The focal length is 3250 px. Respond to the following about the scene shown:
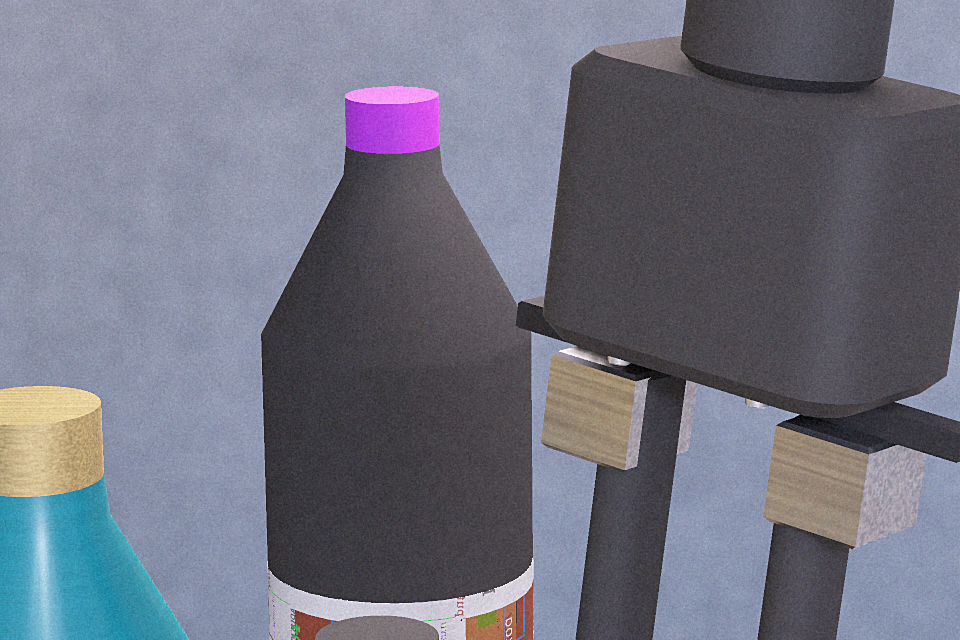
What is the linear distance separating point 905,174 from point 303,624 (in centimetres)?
46.3

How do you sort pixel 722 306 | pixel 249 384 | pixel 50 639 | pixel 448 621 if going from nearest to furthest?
pixel 722 306 < pixel 50 639 < pixel 448 621 < pixel 249 384

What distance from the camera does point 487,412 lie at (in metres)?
1.03

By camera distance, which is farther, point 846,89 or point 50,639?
point 50,639

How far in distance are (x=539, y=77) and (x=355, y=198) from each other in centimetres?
254.7

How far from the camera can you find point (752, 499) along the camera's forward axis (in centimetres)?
365.5

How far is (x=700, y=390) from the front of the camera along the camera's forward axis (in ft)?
11.91

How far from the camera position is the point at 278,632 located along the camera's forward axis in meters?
1.06

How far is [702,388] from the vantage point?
3.63 meters

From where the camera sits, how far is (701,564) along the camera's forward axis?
12.083 ft

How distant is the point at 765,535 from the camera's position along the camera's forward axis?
3.66 metres

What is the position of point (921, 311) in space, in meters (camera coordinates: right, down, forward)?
(0.088, -0.002, 0.647)

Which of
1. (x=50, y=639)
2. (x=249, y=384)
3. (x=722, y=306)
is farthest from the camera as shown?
(x=249, y=384)

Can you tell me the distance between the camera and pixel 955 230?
0.65 meters

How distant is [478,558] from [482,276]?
9.0 centimetres

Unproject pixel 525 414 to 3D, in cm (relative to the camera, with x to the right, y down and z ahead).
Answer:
(1.5, 3.1, 105.1)

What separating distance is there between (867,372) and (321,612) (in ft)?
1.43

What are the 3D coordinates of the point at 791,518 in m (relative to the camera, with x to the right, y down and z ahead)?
(0.063, 0.040, 0.656)

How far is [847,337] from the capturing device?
0.63m

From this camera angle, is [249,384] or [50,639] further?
[249,384]

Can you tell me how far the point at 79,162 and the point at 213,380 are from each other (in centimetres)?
29.1

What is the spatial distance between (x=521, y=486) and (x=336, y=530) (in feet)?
0.21

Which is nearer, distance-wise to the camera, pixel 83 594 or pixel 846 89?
pixel 846 89
